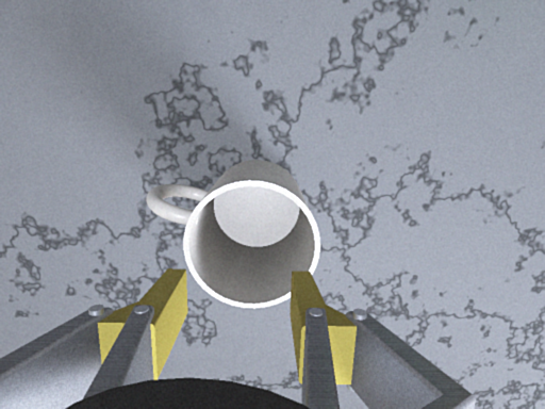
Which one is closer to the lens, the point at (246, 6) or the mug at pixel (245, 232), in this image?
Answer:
the point at (246, 6)
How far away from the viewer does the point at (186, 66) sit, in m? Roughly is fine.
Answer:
about 0.25 meters
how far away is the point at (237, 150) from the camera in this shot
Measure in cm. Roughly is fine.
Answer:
about 27 centimeters
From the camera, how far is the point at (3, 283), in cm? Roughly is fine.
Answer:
about 30 centimeters
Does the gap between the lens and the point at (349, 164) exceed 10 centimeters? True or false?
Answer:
true
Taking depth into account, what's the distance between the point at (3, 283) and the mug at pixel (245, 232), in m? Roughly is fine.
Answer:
about 0.23 meters
